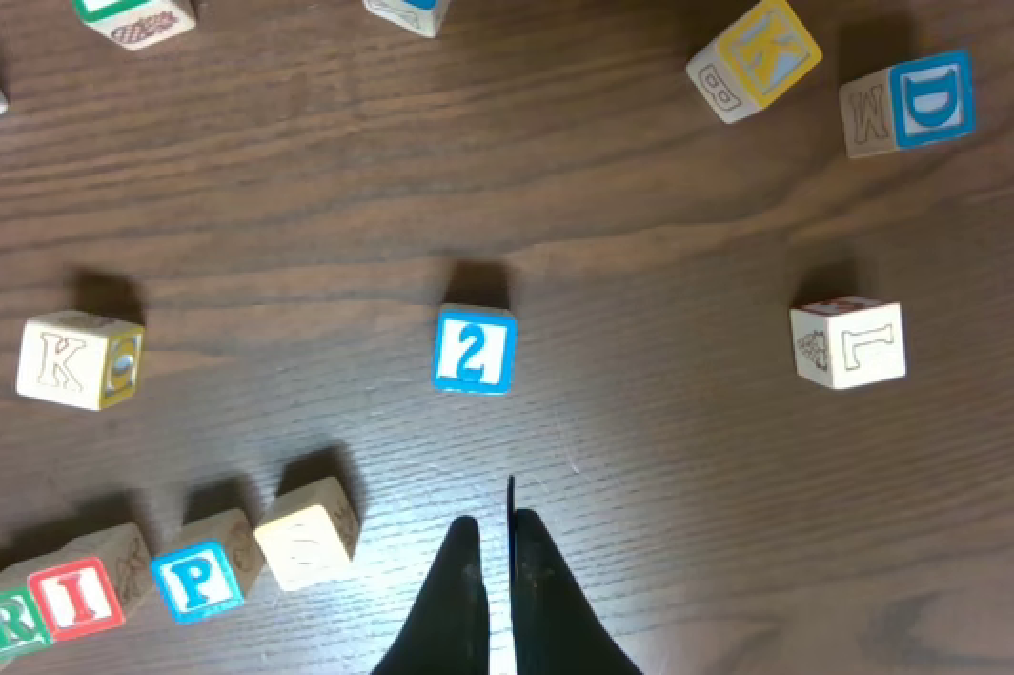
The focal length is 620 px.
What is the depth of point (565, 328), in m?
0.27
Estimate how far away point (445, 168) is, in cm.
25.2
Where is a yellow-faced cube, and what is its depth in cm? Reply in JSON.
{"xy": [79, 363], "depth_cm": 22.8}
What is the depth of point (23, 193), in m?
0.25
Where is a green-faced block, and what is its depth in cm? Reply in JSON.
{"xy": [2, 618], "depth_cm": 24.3}
